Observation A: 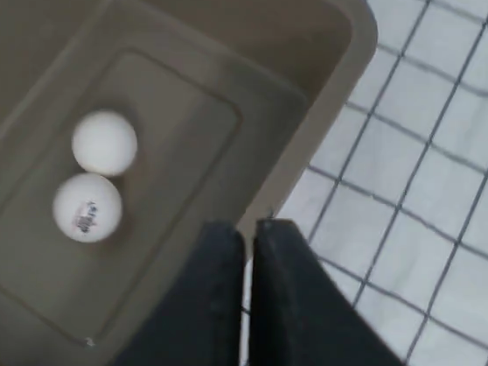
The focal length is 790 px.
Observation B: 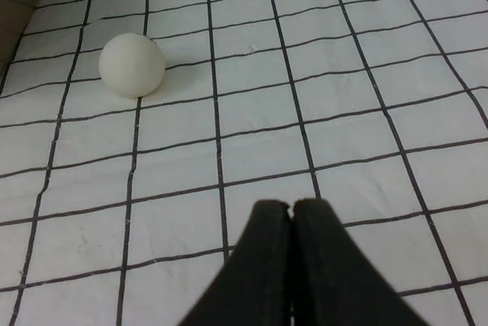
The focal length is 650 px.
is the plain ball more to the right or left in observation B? left
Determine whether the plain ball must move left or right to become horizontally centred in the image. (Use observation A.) right
